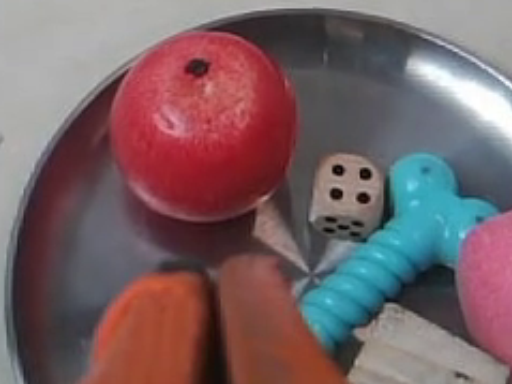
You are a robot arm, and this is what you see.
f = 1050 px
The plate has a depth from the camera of 19.8 in.
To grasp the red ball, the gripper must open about 3.1 in.
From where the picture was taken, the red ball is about 16.8 in away.
